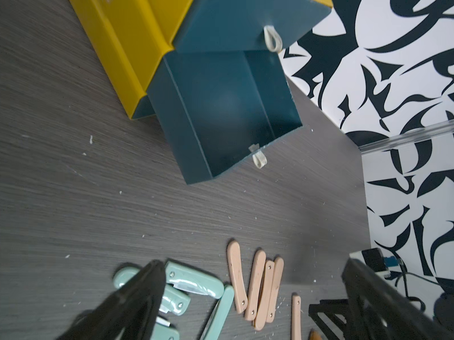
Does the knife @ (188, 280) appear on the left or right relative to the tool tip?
left
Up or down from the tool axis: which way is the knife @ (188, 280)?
down
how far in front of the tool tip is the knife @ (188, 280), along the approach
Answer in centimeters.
10.2
